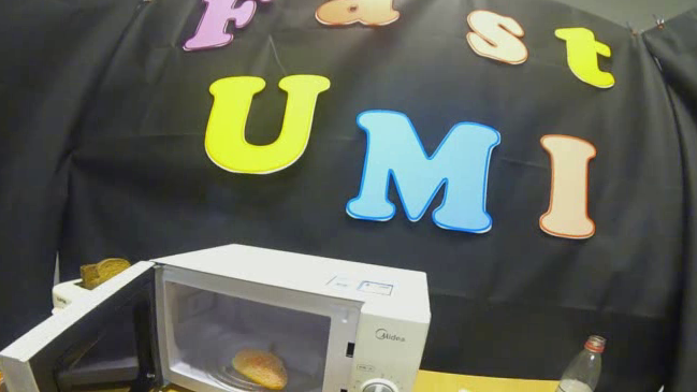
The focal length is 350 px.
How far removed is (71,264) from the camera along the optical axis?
2.607ft

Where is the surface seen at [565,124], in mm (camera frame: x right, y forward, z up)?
(561, 769, 250)

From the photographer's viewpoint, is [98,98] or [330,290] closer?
[330,290]

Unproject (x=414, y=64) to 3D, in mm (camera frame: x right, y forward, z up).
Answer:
(171, 855, 405)

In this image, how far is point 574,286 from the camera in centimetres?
68.8

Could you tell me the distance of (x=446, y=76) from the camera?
2.749 feet

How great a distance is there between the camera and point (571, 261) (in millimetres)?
702

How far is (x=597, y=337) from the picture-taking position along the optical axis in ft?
1.202

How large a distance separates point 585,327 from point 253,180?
0.949m

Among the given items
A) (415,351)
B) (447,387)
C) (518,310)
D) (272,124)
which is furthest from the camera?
(272,124)

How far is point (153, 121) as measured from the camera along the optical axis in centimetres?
88.8

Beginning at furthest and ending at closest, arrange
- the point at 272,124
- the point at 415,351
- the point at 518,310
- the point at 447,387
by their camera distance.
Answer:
the point at 272,124 > the point at 518,310 > the point at 447,387 > the point at 415,351

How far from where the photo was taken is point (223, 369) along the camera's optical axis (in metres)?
0.446

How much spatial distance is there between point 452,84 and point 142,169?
881mm

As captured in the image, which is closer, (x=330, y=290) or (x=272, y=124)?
(x=330, y=290)

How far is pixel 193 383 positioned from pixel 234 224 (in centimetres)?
50.0

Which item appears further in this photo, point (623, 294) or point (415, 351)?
point (623, 294)

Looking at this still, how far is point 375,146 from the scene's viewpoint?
828 mm

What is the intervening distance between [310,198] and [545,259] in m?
0.591

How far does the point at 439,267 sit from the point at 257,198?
0.487 m

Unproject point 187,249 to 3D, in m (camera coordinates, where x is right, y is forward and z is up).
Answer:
(-0.442, 0.863, -0.150)

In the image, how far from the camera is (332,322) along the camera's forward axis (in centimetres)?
36.3

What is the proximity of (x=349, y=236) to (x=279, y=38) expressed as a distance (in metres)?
0.696
